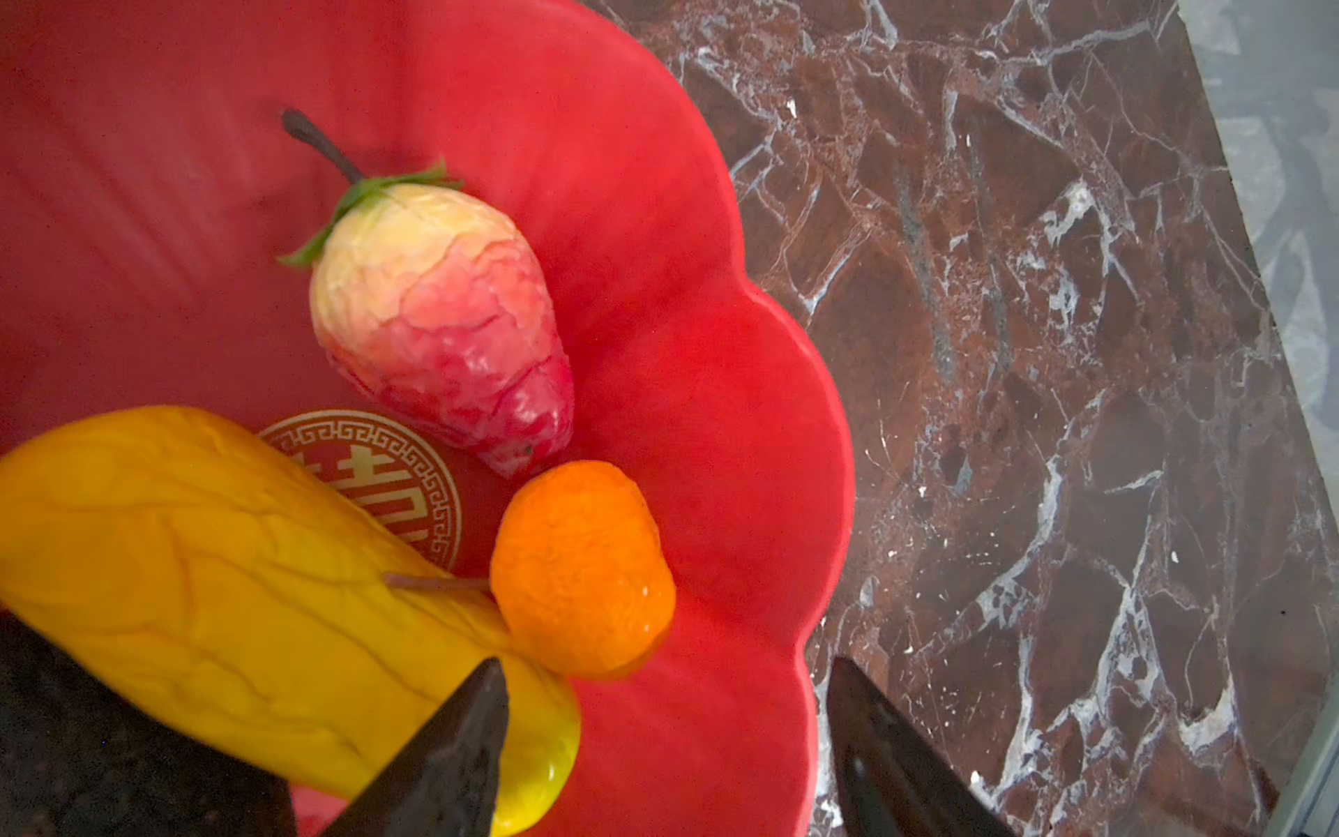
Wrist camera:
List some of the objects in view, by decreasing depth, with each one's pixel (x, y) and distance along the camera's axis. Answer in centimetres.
- orange fruit: [582, 583]; 10.0 cm
- pink strawberry: [425, 295]; 9.4 cm
- yellow fruit: [195, 568]; 8.1 cm

